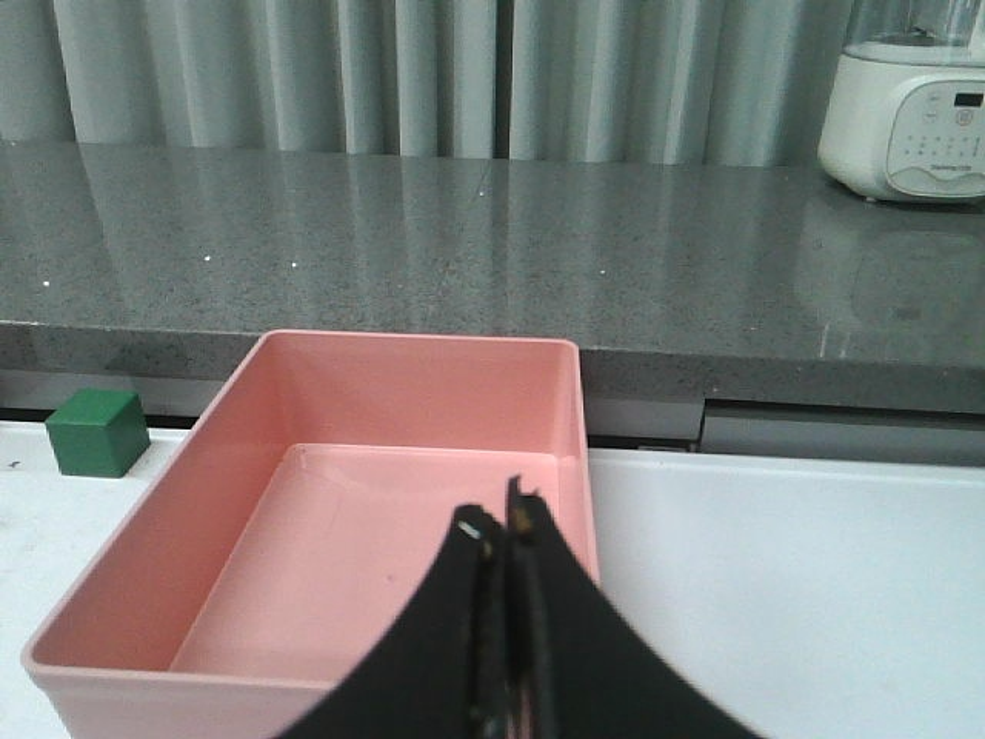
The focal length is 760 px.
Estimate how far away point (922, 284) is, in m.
0.719
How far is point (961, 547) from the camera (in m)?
0.528
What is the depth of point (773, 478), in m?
0.596
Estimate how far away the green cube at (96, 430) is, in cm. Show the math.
Real size: about 6.7 cm
Opposite edges: (96, 390), (96, 476)
Size in the image = 476 - 390 = 86 px
Distance from the camera = focal length * real size / size in the image = 760 * 6.7 / 86 = 59.2 cm
